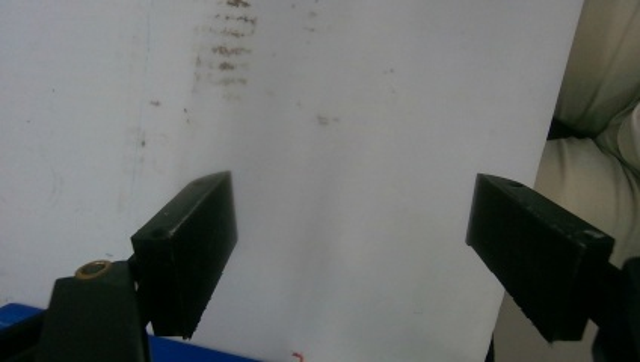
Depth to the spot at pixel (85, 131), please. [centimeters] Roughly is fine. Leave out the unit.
25

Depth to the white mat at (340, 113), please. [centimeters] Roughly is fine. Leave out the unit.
24

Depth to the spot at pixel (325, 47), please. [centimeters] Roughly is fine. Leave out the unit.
23

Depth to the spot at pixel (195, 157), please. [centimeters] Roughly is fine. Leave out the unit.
25

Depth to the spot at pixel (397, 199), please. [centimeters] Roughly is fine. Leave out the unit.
24

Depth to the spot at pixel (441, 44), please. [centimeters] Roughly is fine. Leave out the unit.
23

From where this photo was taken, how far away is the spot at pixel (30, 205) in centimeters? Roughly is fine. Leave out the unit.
26

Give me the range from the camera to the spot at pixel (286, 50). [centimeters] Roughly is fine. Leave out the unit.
24

